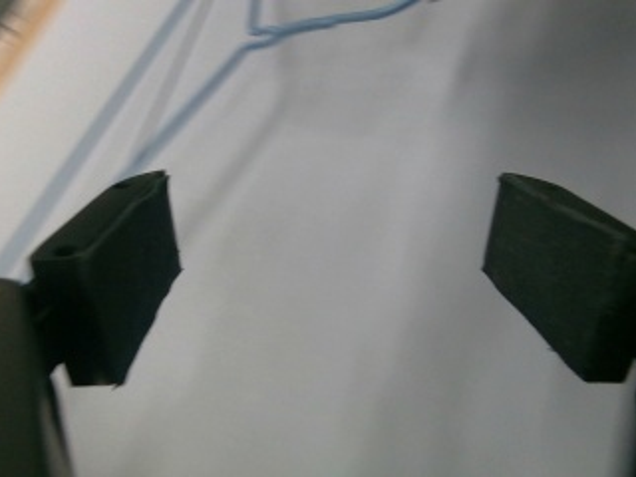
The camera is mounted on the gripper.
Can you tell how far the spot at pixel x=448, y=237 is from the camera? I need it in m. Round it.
0.18

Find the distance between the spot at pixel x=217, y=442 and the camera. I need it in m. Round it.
0.19

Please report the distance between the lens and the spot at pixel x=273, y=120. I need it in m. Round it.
0.25

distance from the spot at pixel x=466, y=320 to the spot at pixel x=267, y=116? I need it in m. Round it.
0.16

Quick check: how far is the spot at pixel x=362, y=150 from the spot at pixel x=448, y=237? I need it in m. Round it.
0.06

